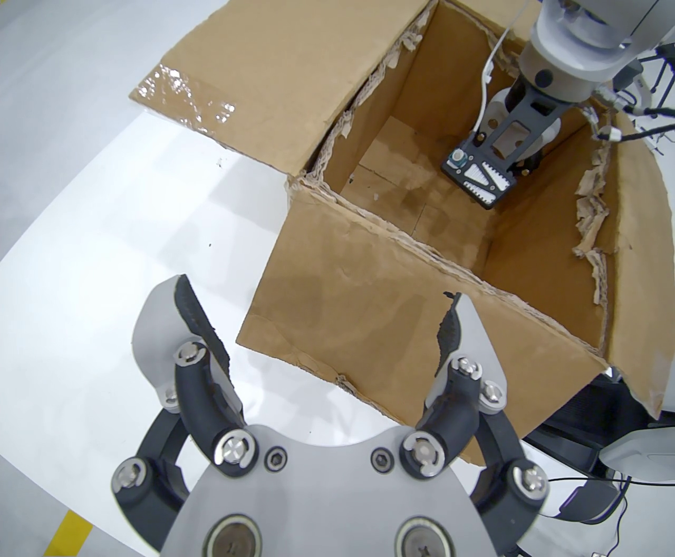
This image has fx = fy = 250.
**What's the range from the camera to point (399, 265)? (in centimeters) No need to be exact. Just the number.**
15

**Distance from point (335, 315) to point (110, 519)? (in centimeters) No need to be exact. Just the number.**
29

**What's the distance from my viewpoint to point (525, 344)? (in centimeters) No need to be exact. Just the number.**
15

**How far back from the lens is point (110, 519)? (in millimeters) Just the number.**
205

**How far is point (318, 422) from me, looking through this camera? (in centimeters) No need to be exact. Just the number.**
26

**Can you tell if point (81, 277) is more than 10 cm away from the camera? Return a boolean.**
true

